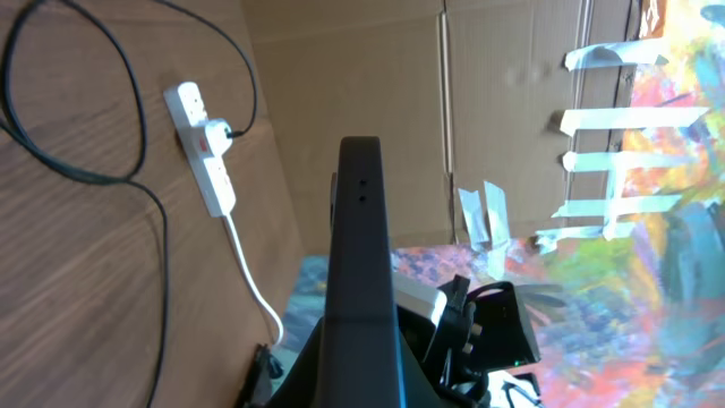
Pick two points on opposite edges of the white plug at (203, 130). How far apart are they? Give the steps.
Physical span ≈ 20.3 cm
Opposite edges: (185, 83), (233, 205)
Span in pixels = √((233 − 185)² + (205 − 83)²) = 131 px
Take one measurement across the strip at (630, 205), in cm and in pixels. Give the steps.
Physical span ≈ 31.2 cm
Opposite edges: (558, 209), (675, 203)
Span in pixels = √((675 − 558)² + (209 − 203)²) = 117 px
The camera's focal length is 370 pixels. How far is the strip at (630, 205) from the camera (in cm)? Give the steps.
Distance = focal length × physical span ÷ span in pixels = 370 × 31.2 ÷ 117 = 98.7 cm
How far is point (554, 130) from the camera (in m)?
0.922
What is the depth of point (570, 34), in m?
0.824
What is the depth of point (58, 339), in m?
0.321
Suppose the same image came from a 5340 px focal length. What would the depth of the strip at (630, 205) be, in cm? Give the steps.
Distance = focal length × physical span ÷ span in pixels = 5340 × 31.2 ÷ 117 = 1424.0 cm
